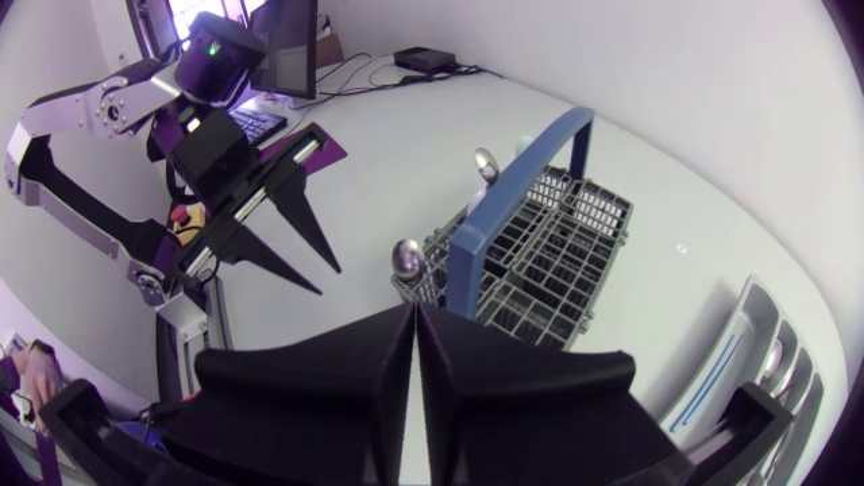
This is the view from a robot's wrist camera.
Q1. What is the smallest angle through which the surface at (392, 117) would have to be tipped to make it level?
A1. 0°

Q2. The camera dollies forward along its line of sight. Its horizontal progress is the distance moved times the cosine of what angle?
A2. 48°

